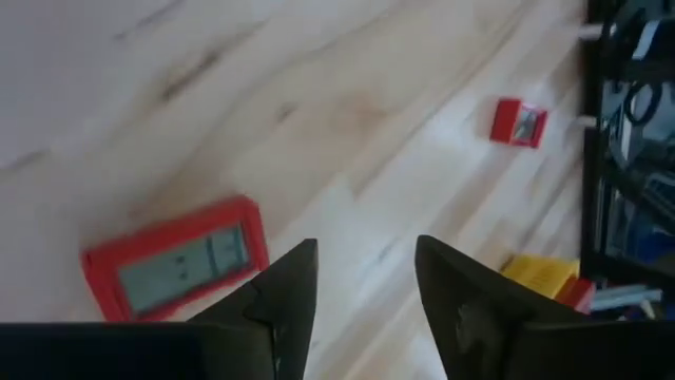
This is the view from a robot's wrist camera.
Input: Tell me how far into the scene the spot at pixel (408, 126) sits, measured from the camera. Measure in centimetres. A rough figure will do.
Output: About 21 cm
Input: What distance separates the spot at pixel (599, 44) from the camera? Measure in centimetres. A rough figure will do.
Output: About 34 cm
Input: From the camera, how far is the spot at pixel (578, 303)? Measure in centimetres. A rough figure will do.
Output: About 32 cm
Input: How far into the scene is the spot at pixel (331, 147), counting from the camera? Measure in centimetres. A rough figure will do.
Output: About 18 cm
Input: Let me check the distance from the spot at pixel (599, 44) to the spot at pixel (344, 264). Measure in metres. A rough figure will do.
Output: About 0.35 m
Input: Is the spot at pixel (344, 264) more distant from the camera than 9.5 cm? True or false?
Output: True
